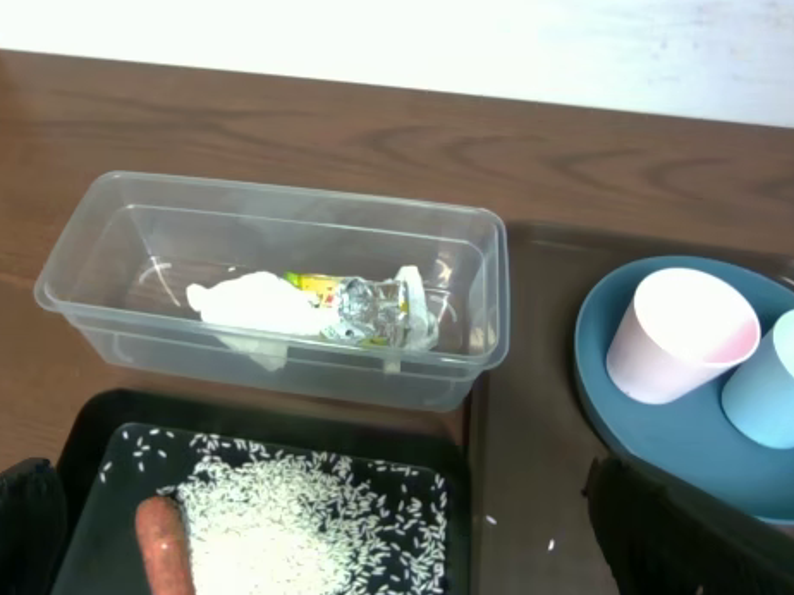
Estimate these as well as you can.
The side-to-side move that centers the gripper on the brown serving tray @ <537, 444> is 156 mm to the right.
The axial distance from the jaws to the pink cup @ <690, 327> is 259 mm.
Aligning the TCP with the pink cup @ <690, 327> requires a shift to the right.
For the fingertips to be even with the brown serving tray @ <537, 444>, the arm must advance 242 mm.
